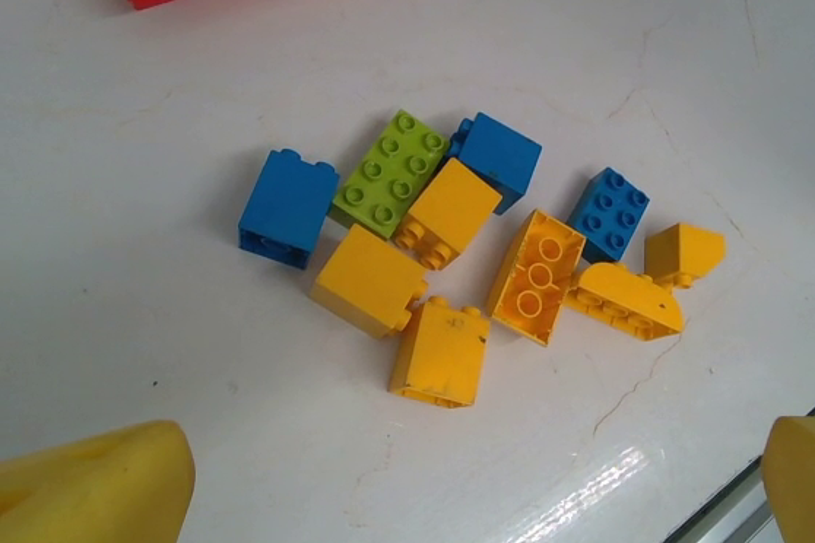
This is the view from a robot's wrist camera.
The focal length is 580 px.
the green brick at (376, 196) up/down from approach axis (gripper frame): Down by 2.9 cm
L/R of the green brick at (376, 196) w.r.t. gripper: Left
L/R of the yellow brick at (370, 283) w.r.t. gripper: Left
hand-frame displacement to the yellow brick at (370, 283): Left by 4.4 cm, down by 5.2 cm, forward by 14.2 cm
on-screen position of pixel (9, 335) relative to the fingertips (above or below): Above
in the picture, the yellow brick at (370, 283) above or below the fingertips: Above
